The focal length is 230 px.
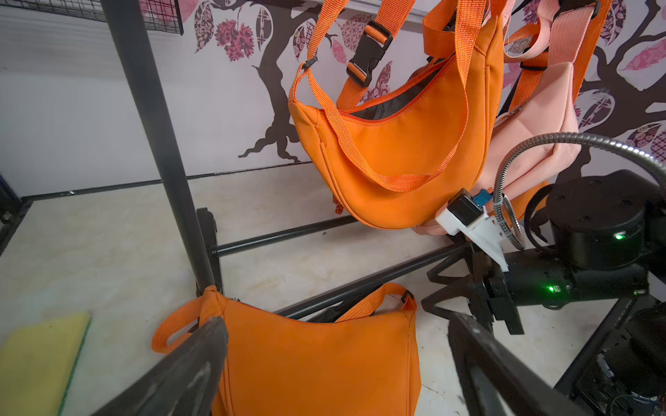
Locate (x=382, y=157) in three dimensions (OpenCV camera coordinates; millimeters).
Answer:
(65, -55, 320)

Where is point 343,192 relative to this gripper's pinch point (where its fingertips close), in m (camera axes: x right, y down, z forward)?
(0.011, -0.059, 0.195)

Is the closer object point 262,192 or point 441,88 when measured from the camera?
point 441,88

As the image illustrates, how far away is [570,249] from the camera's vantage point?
211 millimetres

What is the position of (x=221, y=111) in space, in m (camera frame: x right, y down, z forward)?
(-0.296, -0.215, 0.607)

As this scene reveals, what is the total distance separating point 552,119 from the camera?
0.296m

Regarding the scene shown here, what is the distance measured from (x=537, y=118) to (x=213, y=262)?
52.6 centimetres

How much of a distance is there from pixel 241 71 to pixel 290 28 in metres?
0.160

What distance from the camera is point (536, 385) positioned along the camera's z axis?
0.055m

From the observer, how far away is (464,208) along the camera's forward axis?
26.7cm

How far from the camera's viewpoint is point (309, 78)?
0.241 meters

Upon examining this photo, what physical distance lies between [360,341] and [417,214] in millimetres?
186

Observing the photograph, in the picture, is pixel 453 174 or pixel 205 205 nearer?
pixel 453 174

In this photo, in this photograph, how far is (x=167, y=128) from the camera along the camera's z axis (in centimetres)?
21.4

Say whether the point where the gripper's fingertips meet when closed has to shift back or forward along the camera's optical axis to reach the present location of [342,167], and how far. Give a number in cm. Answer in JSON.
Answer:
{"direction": "forward", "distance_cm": 18.7}

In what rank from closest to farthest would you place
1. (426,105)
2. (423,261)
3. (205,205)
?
(426,105) → (423,261) → (205,205)

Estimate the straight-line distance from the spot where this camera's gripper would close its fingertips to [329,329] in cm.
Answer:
27.1

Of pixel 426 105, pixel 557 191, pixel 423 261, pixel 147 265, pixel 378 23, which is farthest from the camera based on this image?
pixel 423 261

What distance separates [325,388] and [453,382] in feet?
0.652

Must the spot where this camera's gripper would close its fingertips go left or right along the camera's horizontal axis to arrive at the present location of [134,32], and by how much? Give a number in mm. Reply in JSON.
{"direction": "left", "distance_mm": 145}

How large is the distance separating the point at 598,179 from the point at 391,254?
0.360 meters

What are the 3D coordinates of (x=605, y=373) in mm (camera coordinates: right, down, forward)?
(449, 272, 388)

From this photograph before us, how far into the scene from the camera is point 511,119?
0.340m

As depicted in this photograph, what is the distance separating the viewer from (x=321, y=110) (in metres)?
0.260

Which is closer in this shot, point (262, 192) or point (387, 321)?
point (387, 321)

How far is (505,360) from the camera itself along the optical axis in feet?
0.203

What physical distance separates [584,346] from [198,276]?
669 mm
